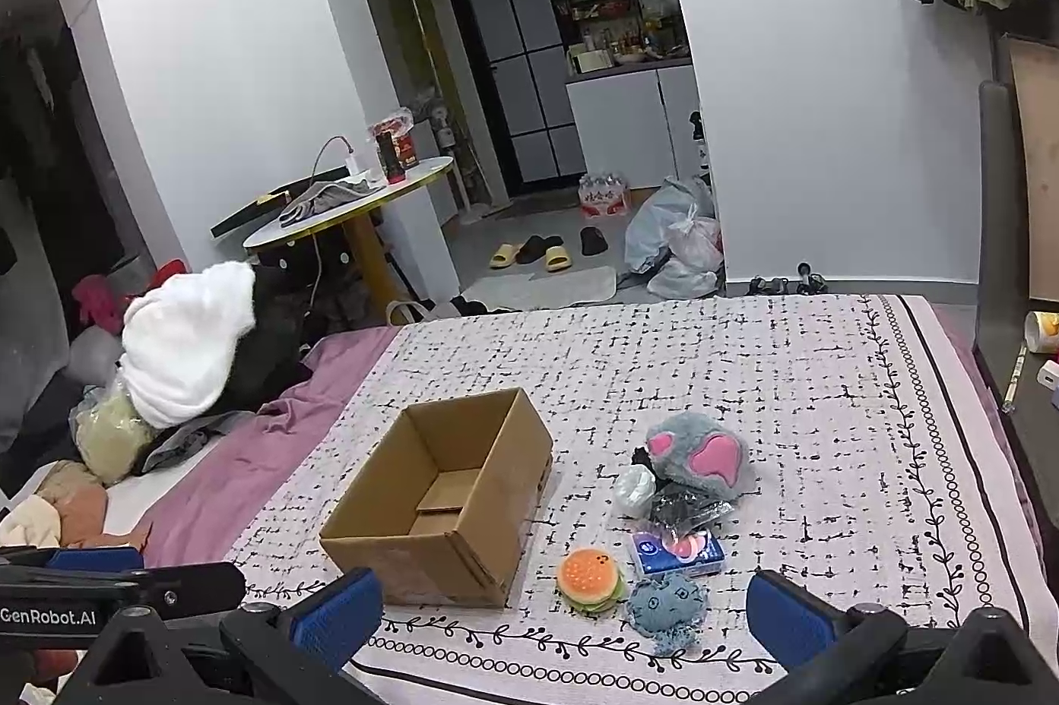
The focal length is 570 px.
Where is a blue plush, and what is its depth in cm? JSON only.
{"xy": [664, 606], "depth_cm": 42.0}
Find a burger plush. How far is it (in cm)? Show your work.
Position in the image: (588, 578)
Endpoints: (560, 593), (618, 568)
Apparent size = √((618 - 560)² + (593 - 568)²) = 63 px
Physical size ≈ 5.0 cm
Depth = focal length × physical size / apparent size = 570 × 5.0 / 63 = 45.2 cm
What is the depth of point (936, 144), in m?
1.203
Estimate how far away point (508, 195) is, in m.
3.466
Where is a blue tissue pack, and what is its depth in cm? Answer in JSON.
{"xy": [677, 551], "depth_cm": 45.6}
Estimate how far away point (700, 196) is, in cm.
180.3
